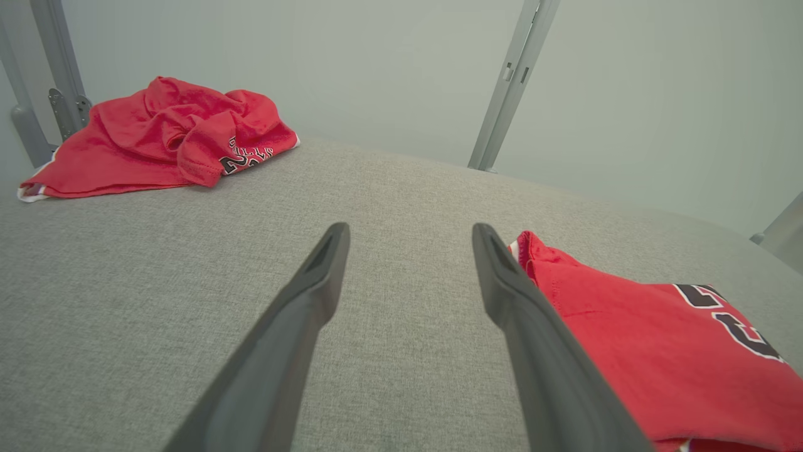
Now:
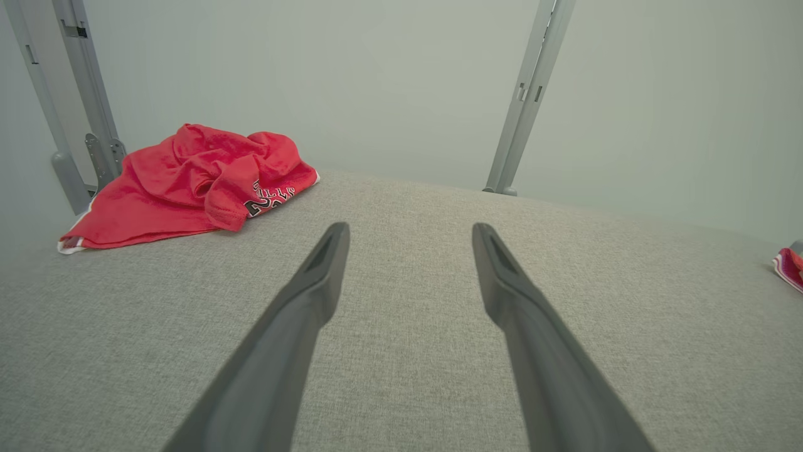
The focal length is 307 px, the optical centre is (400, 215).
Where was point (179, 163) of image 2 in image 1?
[151, 116]
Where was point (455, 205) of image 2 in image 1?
[437, 176]
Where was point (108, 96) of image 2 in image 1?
[74, 49]
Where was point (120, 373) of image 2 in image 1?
[83, 319]
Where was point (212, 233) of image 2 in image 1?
[185, 187]
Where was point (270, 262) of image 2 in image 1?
[246, 219]
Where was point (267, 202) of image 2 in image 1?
[244, 160]
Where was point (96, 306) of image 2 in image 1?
[59, 253]
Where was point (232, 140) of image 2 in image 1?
[208, 96]
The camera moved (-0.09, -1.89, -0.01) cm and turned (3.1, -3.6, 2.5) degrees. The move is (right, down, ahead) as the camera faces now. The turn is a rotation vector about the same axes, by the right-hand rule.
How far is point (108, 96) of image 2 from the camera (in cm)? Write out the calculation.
Match in image 1: (74, 49)
Lens distortion: too large to triangulate
Estimated depth ~ 70.8 cm
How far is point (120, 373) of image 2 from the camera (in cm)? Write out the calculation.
Match in image 1: (83, 319)
Lens distortion: too large to triangulate
Estimated depth ~ 18.0 cm
